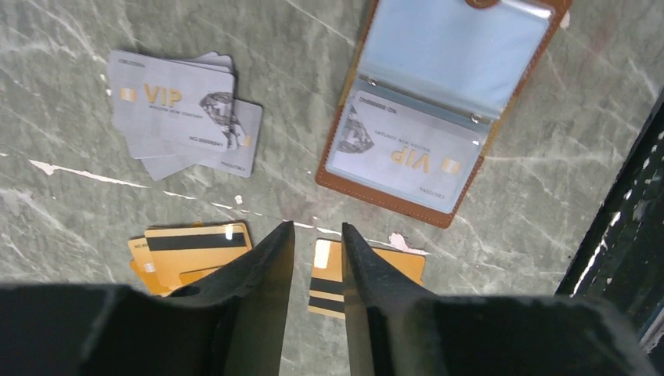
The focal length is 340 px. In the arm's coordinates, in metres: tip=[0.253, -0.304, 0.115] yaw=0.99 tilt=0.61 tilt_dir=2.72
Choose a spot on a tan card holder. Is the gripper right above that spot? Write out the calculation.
Tan card holder: pixel (492, 66)
Where the gripper would land: (338, 177)
Error right in the picture: about 0.091 m
Error up in the picture: about 0.074 m
Picture right, in the arm's axes = (cos(yaw), sin(yaw)) = (cos(0.99), sin(0.99)) = (0.549, 0.836)
Picture up, in the arm's axes = (-sin(yaw), cos(yaw)) = (-0.836, 0.549)
Move = error right * picture right + error up * picture up = 0.091 * (0.549, 0.836) + 0.074 * (-0.836, 0.549) = (-0.012, 0.117) m
Target = tip + move = (0.253, -0.304) + (-0.012, 0.117) = (0.241, -0.187) m
Distance to move = sqrt((-0.012)^2 + 0.117^2) = 0.118 m
Lined up (within 0.02 m)? 0.118 >= 0.02, so no
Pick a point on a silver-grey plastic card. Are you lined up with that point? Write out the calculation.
Silver-grey plastic card: pixel (402, 152)
Where the gripper would land: (338, 177)
Error right in the picture: about 0.043 m
Error up in the picture: about 0.020 m
Picture right, in the arm's axes = (cos(yaw), sin(yaw)) = (cos(0.99), sin(0.99)) = (0.549, 0.836)
Picture up, in the arm's axes = (-sin(yaw), cos(yaw)) = (-0.836, 0.549)
Move = error right * picture right + error up * picture up = 0.043 * (0.549, 0.836) + 0.020 * (-0.836, 0.549) = (0.007, 0.047) m
Target = tip + move = (0.253, -0.304) + (0.007, 0.047) = (0.260, -0.257) m
Distance to move = sqrt(0.007^2 + 0.047^2) = 0.048 m
Lined up (within 0.02 m)? 0.048 >= 0.02, so no
